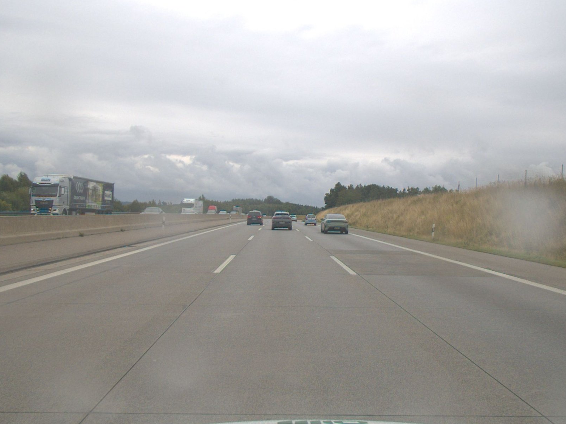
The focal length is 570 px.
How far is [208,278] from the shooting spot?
13.0 m

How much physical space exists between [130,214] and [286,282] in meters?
23.6

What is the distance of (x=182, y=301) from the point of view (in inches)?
379

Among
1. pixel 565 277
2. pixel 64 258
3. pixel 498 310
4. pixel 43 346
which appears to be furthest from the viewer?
pixel 64 258

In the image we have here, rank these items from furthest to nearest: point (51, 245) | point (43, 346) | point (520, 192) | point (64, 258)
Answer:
point (520, 192), point (51, 245), point (64, 258), point (43, 346)

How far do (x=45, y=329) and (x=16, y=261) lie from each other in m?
9.23

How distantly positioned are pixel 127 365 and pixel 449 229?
129ft

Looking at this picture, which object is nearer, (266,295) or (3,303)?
(3,303)

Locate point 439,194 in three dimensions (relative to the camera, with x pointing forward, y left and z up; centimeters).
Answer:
(5919, -1635, 177)

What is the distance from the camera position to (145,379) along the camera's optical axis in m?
5.36

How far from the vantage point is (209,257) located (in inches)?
744

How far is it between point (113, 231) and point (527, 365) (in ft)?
87.4

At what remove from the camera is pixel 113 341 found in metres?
6.74

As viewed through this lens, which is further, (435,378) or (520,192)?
(520,192)

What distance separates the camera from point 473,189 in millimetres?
49297

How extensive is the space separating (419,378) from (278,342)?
1.94 metres

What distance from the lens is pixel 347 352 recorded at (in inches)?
248

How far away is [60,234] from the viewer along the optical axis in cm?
2278

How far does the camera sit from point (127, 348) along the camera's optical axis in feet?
20.9

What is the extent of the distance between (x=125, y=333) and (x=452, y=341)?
13.2 feet

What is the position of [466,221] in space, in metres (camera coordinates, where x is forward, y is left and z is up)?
(41.04, -13.25, -0.63)

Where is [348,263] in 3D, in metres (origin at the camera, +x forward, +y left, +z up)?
(17.52, -2.03, -1.50)

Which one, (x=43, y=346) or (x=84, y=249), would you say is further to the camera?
(x=84, y=249)
